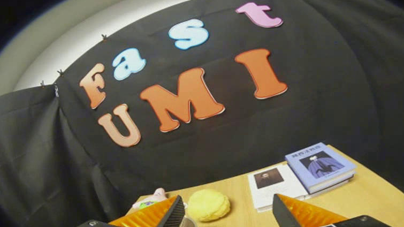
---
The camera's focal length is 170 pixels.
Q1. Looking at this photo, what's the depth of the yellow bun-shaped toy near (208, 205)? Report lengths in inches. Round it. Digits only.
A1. 19

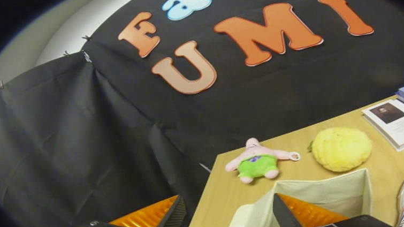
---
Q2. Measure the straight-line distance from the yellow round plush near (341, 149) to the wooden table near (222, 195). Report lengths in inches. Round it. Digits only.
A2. 17

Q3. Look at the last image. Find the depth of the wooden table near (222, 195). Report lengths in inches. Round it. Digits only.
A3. 22

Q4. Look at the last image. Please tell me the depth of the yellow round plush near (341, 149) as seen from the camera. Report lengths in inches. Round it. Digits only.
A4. 12

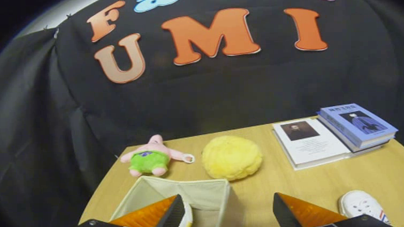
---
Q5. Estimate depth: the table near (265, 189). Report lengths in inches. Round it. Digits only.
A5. 14

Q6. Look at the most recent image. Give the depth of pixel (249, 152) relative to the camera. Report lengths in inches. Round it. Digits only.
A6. 16

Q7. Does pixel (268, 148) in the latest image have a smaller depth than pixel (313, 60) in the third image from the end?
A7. Yep

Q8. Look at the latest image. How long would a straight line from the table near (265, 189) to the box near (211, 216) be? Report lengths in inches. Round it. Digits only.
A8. 6

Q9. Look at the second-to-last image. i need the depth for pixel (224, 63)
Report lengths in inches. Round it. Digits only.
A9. 26

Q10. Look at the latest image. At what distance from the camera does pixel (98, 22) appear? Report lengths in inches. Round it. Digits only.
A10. 22

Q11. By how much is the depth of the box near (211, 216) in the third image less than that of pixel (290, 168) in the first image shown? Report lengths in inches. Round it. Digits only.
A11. 10

